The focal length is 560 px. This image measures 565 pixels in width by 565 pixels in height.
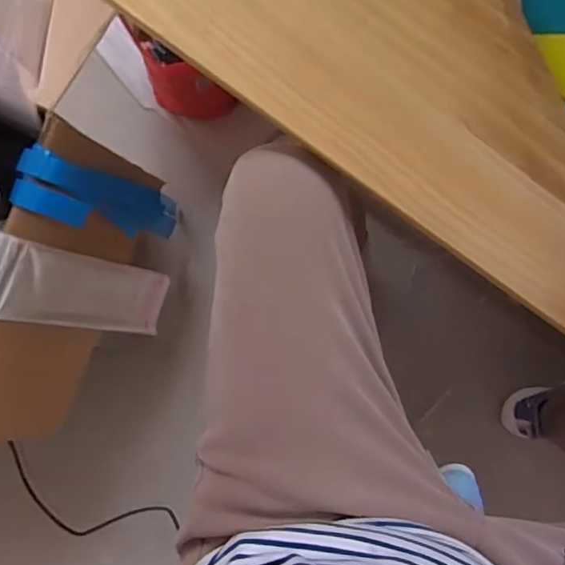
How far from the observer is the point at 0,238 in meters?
0.634

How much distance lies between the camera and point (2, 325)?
26.12 inches

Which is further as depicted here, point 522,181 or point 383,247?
point 383,247

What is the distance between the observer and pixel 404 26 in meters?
0.469

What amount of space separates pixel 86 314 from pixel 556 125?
1.921ft

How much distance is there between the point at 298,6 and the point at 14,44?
0.307 metres

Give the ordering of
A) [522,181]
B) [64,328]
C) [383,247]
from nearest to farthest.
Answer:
[522,181]
[64,328]
[383,247]

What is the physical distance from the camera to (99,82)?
0.945 metres

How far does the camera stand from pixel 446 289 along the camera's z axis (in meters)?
0.963

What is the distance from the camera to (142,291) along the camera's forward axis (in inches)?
32.70

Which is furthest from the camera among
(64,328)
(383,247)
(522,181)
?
(383,247)

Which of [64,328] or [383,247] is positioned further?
[383,247]

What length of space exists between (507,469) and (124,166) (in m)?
0.774

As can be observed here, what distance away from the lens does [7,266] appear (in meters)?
0.647

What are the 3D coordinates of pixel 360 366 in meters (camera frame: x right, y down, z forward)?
(0.069, 0.073, 0.477)

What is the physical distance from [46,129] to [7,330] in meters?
0.230

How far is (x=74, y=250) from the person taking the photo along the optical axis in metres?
0.702

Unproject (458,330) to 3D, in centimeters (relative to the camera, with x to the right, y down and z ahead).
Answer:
(31.4, 8.6, 96.8)

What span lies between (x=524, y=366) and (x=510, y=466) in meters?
0.174

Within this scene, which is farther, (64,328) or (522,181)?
(64,328)

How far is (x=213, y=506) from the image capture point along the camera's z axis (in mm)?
462

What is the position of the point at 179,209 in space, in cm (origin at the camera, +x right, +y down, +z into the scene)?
(-17.1, -12.3, 99.0)

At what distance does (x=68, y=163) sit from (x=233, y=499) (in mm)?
423
